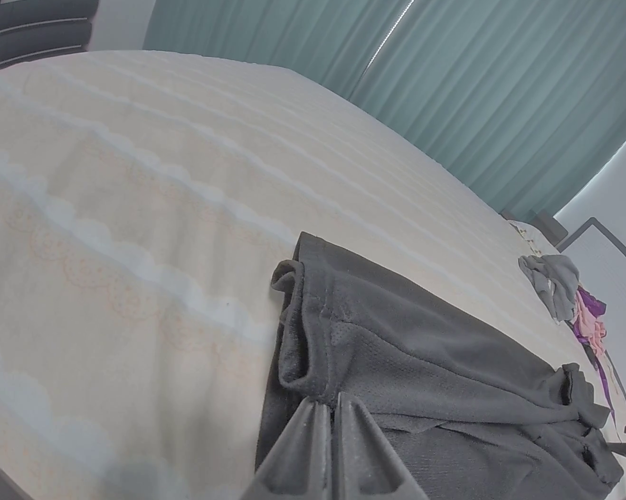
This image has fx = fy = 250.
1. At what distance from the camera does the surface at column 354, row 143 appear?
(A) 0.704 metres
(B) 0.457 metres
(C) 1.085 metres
B
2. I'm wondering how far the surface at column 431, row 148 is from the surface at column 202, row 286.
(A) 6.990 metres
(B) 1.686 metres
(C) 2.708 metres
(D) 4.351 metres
B
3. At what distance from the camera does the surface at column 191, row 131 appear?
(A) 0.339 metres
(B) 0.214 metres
B
